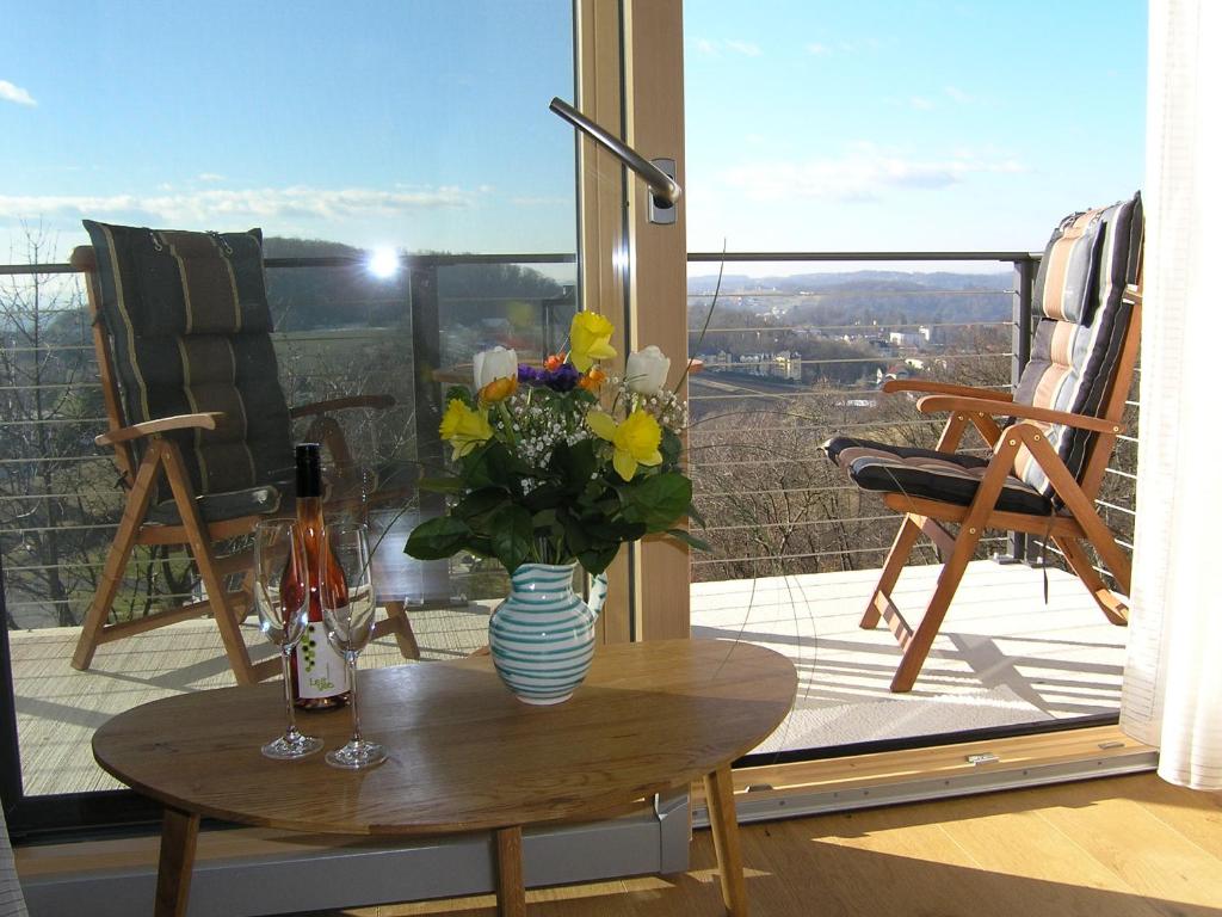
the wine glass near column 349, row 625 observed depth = 1.83 m.
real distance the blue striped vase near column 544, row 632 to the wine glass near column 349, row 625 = 0.23 m.
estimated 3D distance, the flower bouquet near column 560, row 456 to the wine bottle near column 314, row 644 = 0.38 m.
